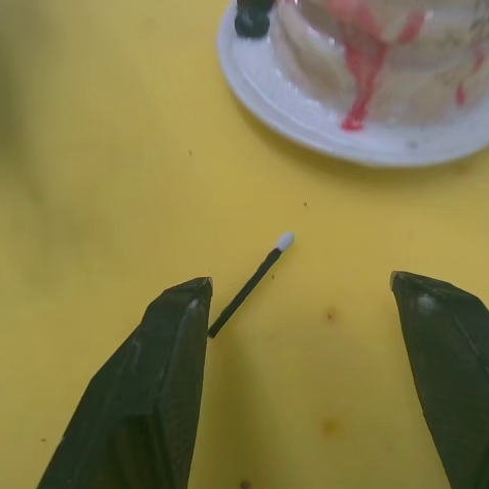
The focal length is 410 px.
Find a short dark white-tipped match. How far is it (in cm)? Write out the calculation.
Position in the image: (247, 285)
Endpoints: (211, 337), (291, 232)
Size in the image = √((291 − 211)² + (337 − 232)²) = 132 px
Real size ≈ 3.9 cm
Depth = focal length × real size ÷ size in the image = 410 × 3.9 ÷ 132 = 12.1 cm
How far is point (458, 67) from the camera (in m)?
0.120
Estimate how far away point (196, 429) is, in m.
0.080
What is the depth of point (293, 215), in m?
0.136
